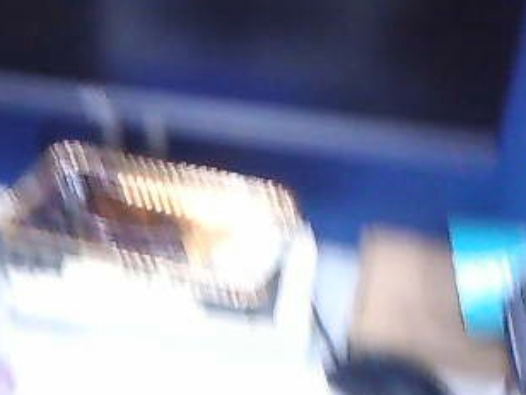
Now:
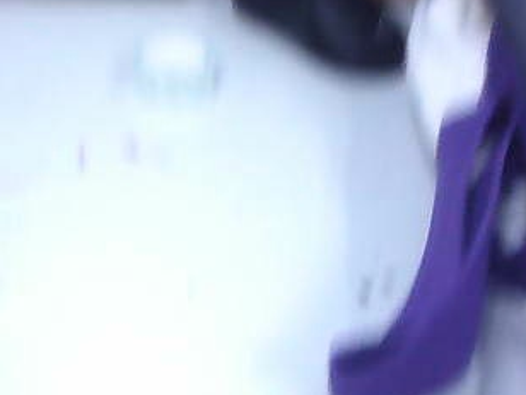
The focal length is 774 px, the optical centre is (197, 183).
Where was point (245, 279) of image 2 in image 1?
out of view
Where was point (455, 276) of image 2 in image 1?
out of view
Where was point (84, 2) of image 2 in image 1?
[199, 360]
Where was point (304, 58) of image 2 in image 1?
out of view
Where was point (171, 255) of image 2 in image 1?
out of view
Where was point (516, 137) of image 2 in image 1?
out of view
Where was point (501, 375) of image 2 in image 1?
out of view
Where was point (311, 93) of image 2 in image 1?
out of view
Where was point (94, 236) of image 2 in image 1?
out of view
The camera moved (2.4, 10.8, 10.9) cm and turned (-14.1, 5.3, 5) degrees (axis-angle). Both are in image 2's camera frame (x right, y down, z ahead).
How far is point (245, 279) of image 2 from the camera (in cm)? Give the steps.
Match in image 1: out of view, so can't triangulate
Estimated depth ~ 31.6 cm
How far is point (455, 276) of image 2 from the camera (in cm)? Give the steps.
Match in image 1: out of view, so can't triangulate
Estimated depth ~ 25.3 cm
